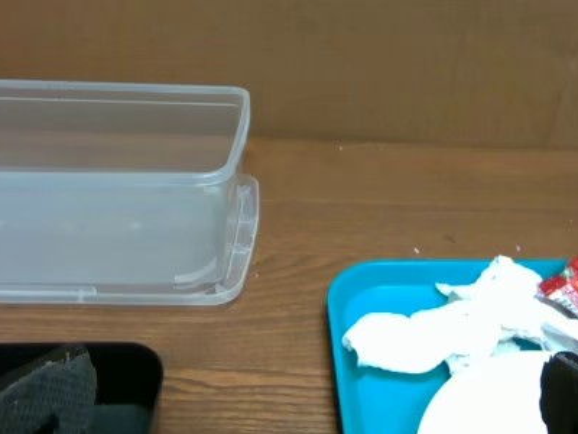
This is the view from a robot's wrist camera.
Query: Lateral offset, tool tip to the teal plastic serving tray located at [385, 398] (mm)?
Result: right: 38mm
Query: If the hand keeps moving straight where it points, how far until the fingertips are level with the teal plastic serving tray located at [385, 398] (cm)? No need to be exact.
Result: approximately 13cm
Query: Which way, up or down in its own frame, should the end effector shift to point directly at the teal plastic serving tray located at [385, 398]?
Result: down
